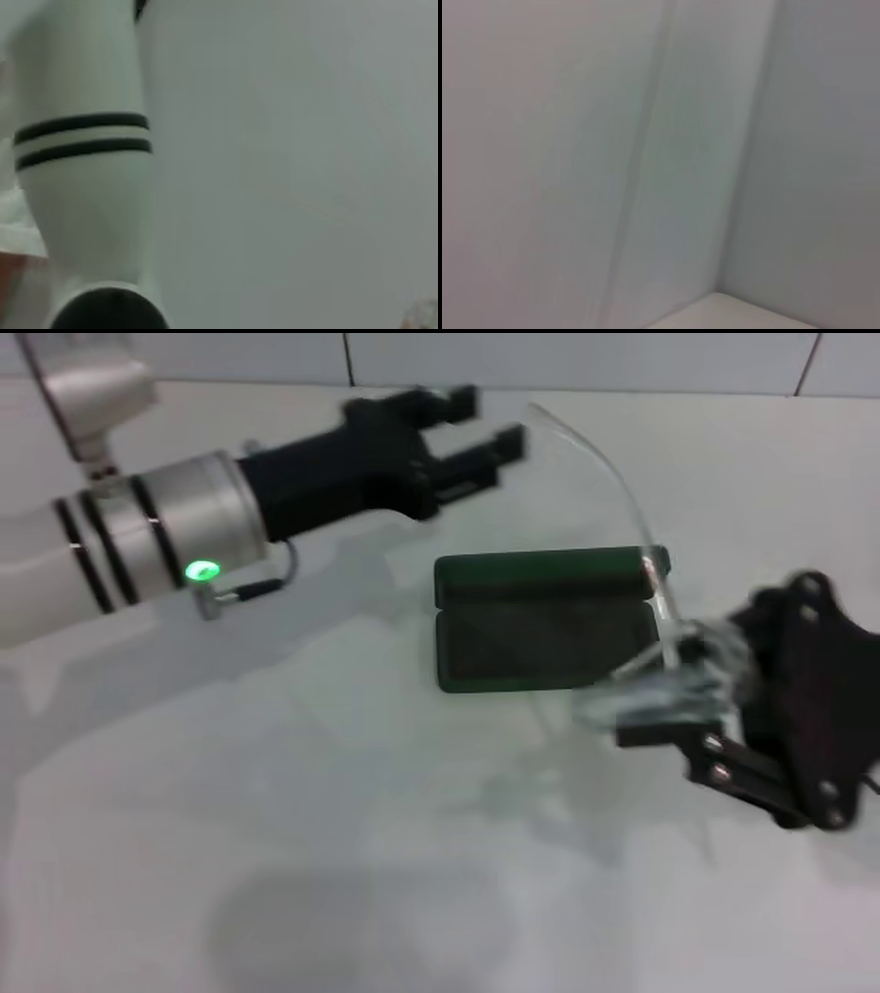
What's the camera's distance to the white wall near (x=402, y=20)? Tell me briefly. Close to 31.5in.
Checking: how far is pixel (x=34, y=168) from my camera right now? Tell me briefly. Estimated at 17.3in.
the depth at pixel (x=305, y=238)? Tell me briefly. Close to 29.5in.
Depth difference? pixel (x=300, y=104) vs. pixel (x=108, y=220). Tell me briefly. Approximately 13.7in.
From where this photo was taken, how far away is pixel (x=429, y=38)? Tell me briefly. Maybe 31.3in.
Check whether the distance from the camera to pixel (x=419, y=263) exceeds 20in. yes
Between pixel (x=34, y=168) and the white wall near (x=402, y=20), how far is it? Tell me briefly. approx 17.5in
